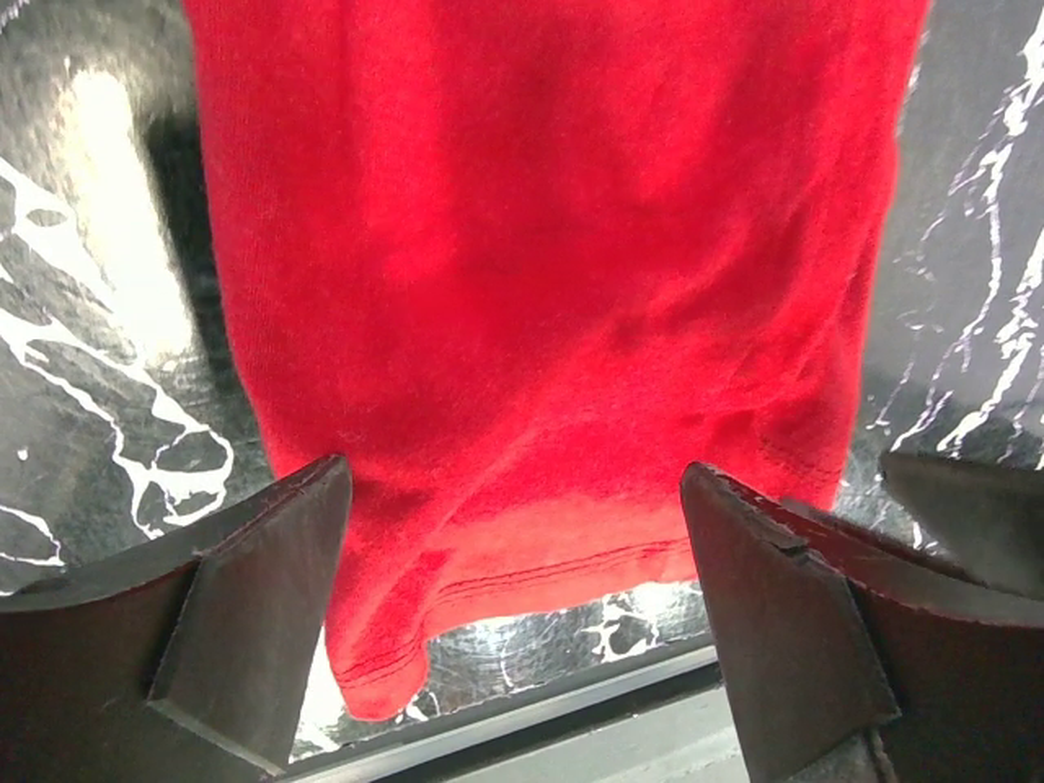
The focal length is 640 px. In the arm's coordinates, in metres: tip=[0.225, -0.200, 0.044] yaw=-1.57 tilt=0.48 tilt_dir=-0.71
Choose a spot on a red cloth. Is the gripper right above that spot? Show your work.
Red cloth: pixel (545, 248)
Spot straight below the gripper: (498, 447)
Error right in the picture ≈ 0.015 m
Error up in the picture ≈ 0.048 m
Picture right, in the arm's axes = (cos(yaw), sin(yaw)) = (cos(-1.57), sin(-1.57)) = (0.001, -1.000)
Picture up, in the arm's axes = (-sin(yaw), cos(yaw)) = (1.000, 0.001)
Move = error right × picture right + error up × picture up = 0.015 × (0.001, -1.000) + 0.048 × (1.000, 0.001) = (0.048, -0.015) m
New position = tip + move = (0.225, -0.200) + (0.048, -0.015) = (0.273, -0.215) m
Distance to move = √(0.048² + (-0.015)²) = 0.050 m
Lined up (within 0.02 m)? 0.050 ≥ 0.02, so no
